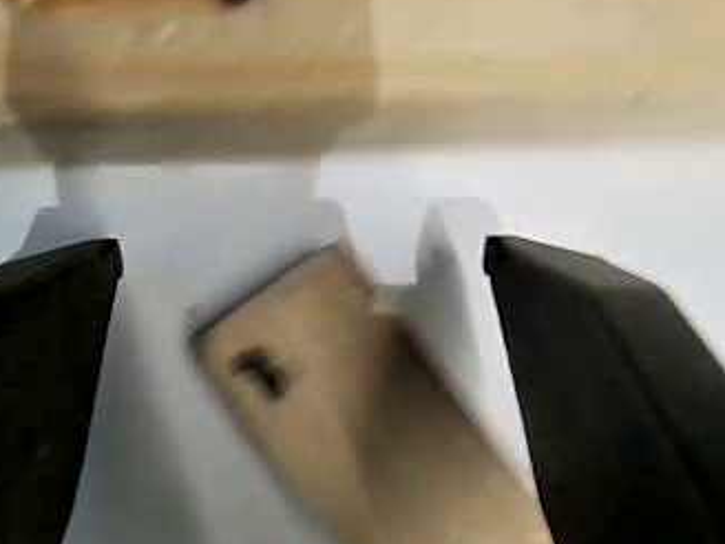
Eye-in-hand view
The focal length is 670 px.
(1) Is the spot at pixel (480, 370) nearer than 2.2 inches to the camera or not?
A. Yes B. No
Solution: B.
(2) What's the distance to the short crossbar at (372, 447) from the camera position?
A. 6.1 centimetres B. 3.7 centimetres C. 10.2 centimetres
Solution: C.
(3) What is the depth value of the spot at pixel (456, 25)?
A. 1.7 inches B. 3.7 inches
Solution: B.
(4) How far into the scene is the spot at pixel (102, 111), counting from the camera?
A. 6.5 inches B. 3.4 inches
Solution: B.
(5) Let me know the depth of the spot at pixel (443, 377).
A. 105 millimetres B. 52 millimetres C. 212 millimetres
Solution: A.
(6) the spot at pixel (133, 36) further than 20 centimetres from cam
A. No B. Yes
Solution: A.
